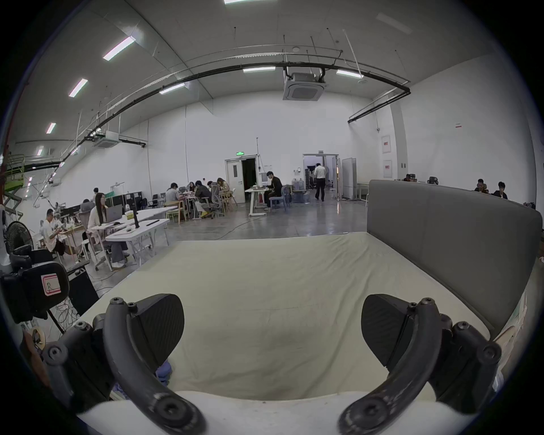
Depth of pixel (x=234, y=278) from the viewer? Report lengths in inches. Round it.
35 in
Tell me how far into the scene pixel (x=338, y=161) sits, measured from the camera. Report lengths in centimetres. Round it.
686 cm
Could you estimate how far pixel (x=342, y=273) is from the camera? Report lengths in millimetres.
837 mm
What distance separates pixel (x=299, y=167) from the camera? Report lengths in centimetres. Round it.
696 cm
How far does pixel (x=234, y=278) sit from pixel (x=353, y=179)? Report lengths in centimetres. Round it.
662 cm
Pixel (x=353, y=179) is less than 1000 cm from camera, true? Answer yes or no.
yes
